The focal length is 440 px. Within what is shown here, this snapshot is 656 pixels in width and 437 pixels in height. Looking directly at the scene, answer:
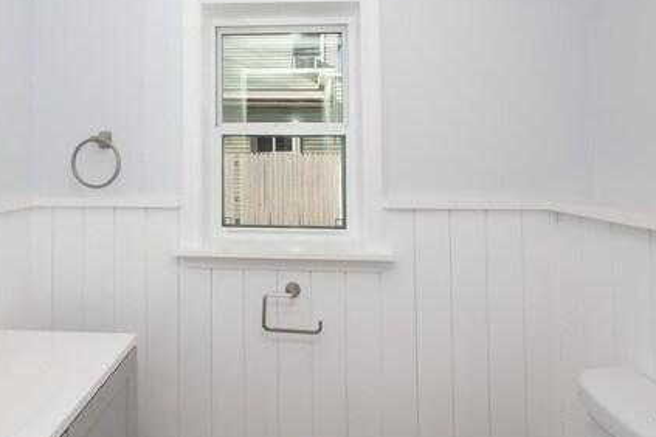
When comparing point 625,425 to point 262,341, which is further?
point 262,341

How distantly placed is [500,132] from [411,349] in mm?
850

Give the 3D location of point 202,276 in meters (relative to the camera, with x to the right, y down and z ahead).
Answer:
(-0.48, 0.22, 1.62)

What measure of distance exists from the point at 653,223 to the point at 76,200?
1801 mm

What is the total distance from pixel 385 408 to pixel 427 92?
46.0 inches

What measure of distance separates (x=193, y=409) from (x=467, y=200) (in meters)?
1.28

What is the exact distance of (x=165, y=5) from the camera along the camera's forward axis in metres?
1.55

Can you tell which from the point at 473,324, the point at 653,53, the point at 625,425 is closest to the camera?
the point at 625,425

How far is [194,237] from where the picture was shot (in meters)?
1.60

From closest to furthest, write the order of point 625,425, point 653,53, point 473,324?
point 625,425 → point 653,53 → point 473,324

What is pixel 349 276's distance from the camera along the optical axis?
65.3 inches

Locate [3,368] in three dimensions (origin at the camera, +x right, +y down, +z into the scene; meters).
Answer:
(-0.91, 0.42, 1.12)

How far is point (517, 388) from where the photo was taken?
1.73 meters

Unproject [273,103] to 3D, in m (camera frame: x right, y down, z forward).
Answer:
(-0.23, -0.48, 1.78)

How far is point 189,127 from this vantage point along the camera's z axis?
1.57m

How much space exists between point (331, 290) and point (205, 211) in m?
0.58

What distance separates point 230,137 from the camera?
1764 mm

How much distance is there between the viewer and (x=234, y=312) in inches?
64.3

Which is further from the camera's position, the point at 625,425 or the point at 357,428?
the point at 357,428

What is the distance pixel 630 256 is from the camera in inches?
55.4

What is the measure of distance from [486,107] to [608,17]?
48 centimetres

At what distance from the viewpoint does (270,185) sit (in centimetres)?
178
